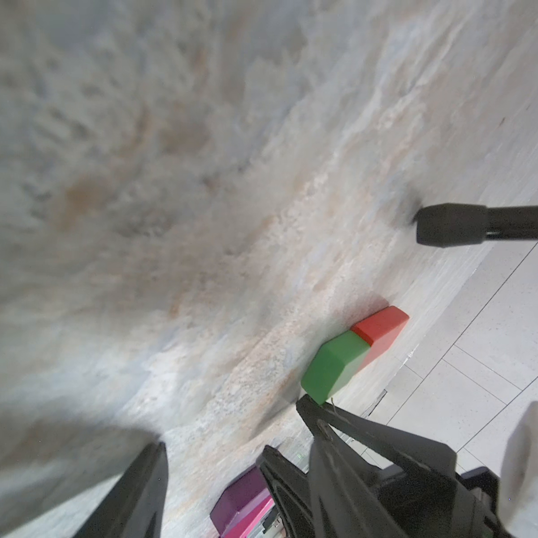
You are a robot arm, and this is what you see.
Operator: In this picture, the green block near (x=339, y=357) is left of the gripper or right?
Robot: Horizontally, the green block near (x=339, y=357) is offset from the gripper to the right.
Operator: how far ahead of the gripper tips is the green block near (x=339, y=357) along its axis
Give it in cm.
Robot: Along where the gripper points, the separation between its tips and the green block near (x=339, y=357) is 5.5 cm.
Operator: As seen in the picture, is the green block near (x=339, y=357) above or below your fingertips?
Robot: The green block near (x=339, y=357) appears above the fingertips in the picture.
